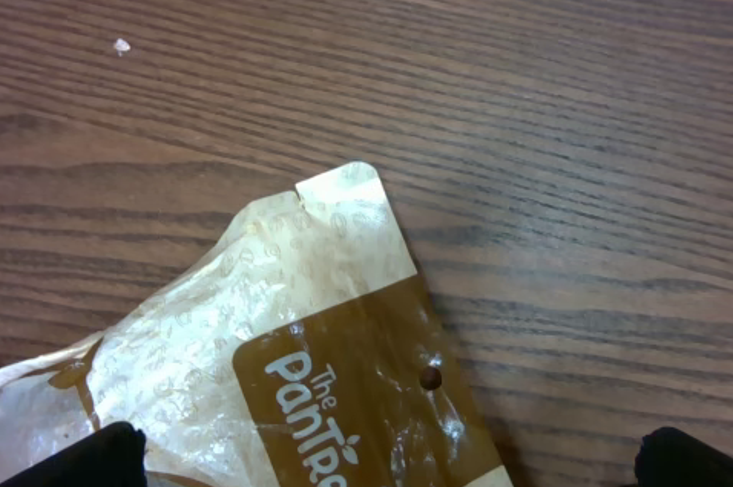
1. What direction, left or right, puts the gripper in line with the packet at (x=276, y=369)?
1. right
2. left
2
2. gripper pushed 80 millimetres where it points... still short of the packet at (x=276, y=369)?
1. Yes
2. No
2
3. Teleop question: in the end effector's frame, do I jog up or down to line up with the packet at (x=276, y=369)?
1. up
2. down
2
